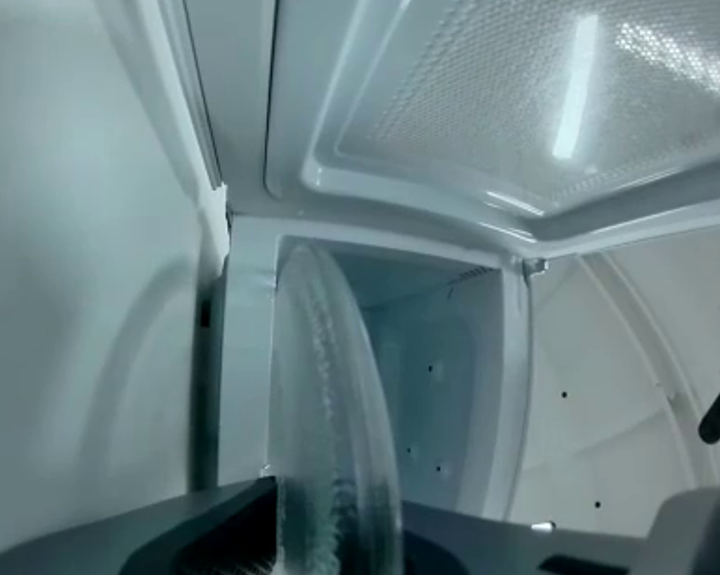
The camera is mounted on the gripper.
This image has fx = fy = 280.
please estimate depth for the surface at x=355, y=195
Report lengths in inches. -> approximately 5.5 inches
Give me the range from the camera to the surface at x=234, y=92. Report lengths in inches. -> approximately 2.7 inches
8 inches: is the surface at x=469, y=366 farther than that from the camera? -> yes
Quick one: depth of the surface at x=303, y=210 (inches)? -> approximately 6.0 inches
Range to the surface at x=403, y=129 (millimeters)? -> approximately 110 millimeters
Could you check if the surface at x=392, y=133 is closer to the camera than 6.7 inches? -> yes
